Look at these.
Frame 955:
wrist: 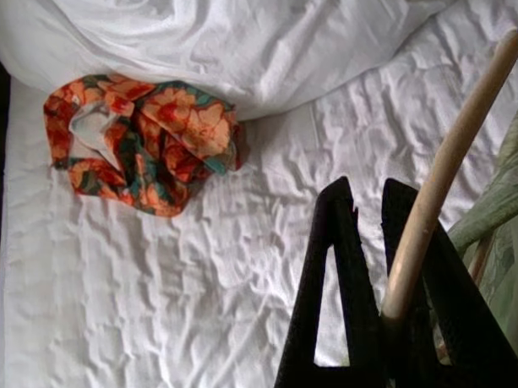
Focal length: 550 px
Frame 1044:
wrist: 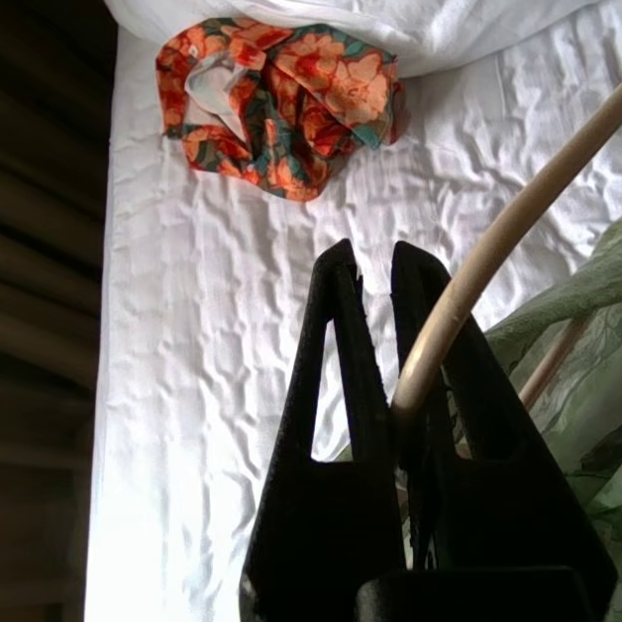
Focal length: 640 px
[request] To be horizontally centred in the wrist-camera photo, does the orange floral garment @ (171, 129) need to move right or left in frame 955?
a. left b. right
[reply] b
